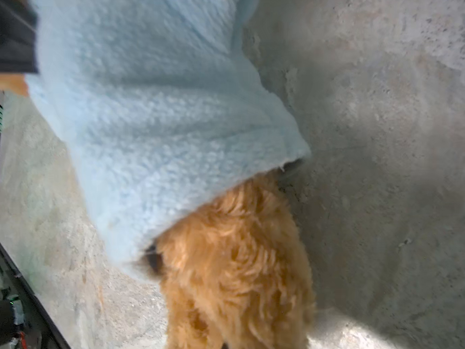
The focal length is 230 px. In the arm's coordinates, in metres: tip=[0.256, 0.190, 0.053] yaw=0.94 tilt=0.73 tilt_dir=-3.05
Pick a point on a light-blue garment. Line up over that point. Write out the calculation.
Light-blue garment: at (152, 98)
Spot straight below the gripper: (296, 290)
Error right in the picture ~ -0.012 m
Error up in the picture ~ 0.076 m
Picture right, in the arm's axes = (cos(yaw), sin(yaw)) = (cos(0.94), sin(0.94)) = (0.590, 0.808)
Picture up, in the arm's axes = (-sin(yaw), cos(yaw)) = (-0.808, 0.590)
Move = error right * picture right + error up * picture up = -0.012 * (0.590, 0.808) + 0.076 * (-0.808, 0.590) = (-0.068, 0.035) m
Goal = tip + move = (0.256, 0.190) + (-0.068, 0.035) = (0.188, 0.225) m
Distance to move = sqrt((-0.068)**2 + 0.035**2) = 0.076 m
Lined up to begin with (within 0.02 m)? 0.076 >= 0.02, so no
